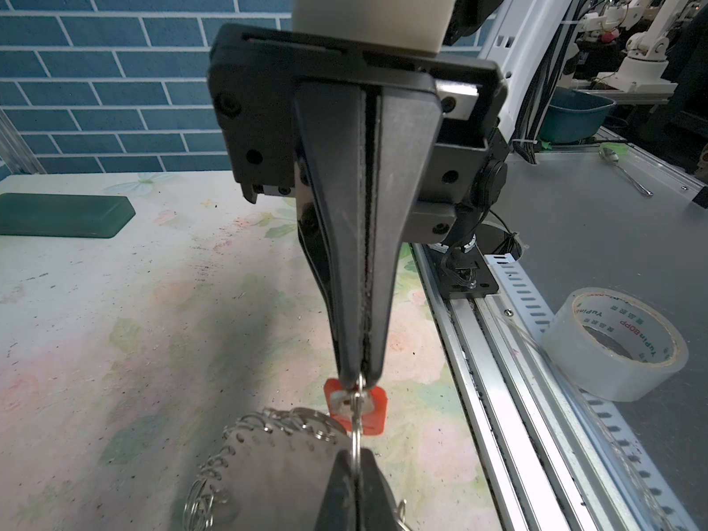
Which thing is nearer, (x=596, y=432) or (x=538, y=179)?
(x=596, y=432)

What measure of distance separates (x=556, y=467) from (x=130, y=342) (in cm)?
40.9

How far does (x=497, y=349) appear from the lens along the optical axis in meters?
0.306

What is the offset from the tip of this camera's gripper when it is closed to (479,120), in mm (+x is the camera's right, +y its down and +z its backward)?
(45, -104, -17)

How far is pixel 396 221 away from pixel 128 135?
2.358 ft

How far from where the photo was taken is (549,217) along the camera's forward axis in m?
0.488

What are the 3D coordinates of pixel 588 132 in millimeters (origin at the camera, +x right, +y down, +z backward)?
(517, -271, -687)

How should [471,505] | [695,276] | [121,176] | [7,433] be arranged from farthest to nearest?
[121,176]
[695,276]
[7,433]
[471,505]

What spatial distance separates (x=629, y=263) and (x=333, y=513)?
0.514 metres

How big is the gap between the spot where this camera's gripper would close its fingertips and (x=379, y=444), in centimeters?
16.8

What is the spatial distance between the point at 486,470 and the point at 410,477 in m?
0.064

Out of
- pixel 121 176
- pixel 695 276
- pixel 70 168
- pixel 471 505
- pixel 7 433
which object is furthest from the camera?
pixel 70 168

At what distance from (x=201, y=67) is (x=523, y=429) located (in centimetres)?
67.4

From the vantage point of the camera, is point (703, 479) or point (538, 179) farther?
point (538, 179)

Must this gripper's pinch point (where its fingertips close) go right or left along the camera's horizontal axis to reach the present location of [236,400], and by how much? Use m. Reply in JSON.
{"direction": "left", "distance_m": 0.104}

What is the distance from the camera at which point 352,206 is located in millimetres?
81

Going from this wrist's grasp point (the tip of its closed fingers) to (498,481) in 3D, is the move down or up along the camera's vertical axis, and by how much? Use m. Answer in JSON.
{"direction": "down", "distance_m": 0.097}

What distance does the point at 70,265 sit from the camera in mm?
387

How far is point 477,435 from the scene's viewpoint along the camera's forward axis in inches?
9.72

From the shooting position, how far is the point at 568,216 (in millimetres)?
492

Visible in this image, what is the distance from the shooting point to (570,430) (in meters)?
0.247

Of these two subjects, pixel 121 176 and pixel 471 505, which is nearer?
pixel 471 505

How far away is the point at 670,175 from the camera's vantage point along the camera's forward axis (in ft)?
1.974

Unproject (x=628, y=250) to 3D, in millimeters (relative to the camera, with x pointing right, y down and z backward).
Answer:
(391, -18, -430)

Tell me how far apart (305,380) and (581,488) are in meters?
0.235

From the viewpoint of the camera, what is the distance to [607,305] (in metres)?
0.304

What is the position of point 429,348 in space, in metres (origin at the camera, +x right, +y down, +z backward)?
(0.078, 0.082, -0.306)
